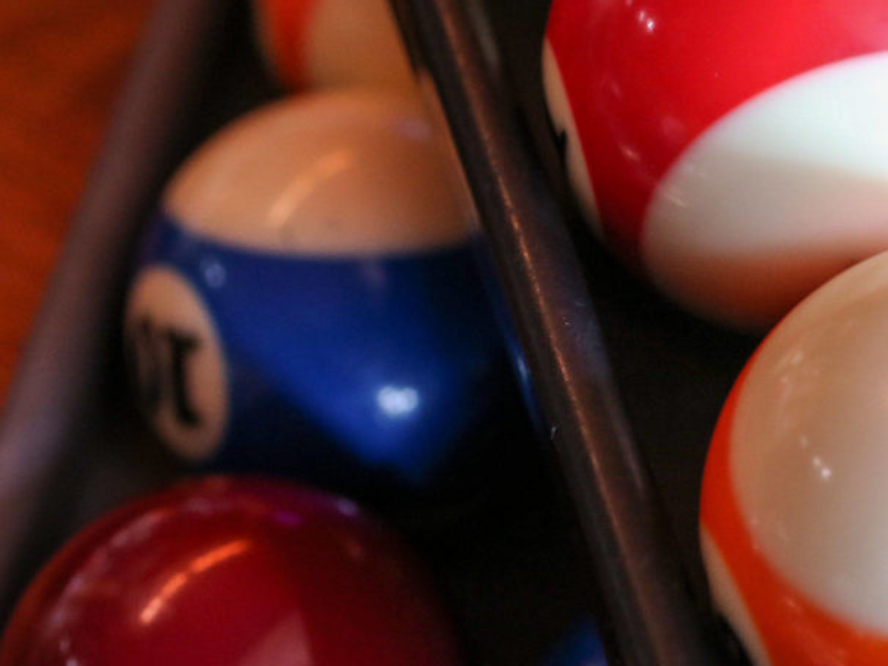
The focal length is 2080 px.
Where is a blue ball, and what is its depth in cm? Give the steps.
Pixel: (321, 302)
Opposite edges: (255, 113), (390, 486)
Size in the image = √((390 − 255)² + (486 − 113)²) = 397 px
True size ≈ 5.5 cm
Depth = focal length × true size / size in the image = 2080 × 5.5 / 397 = 28.8 cm
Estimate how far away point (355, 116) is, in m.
0.306
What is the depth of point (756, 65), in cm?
23.4
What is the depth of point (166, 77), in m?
0.348
